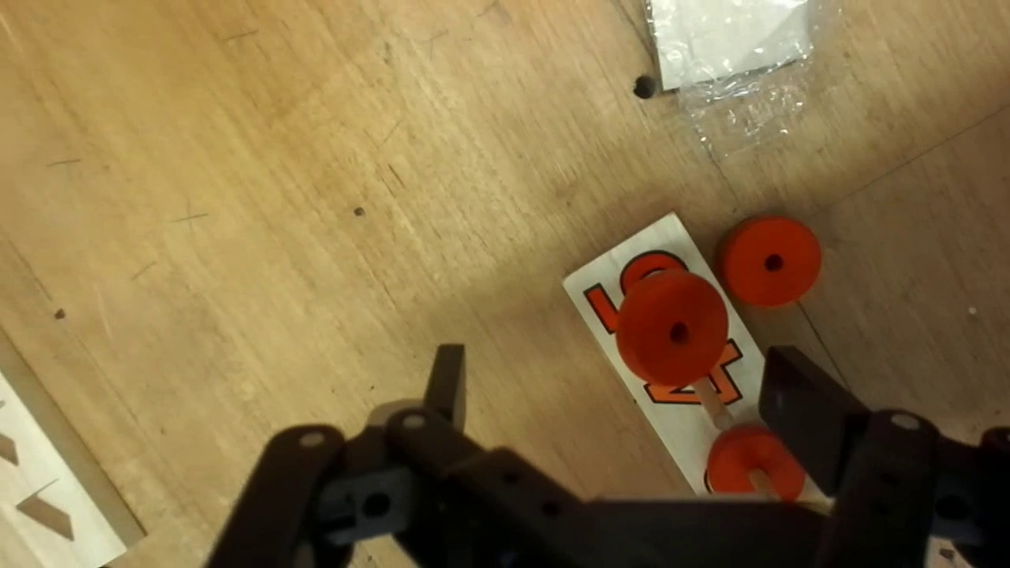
estimated width of the round block at (x=769, y=251) (cm): 4
the pegged board at (x=68, y=523) vs the round block at (x=769, y=251) nearer: round block
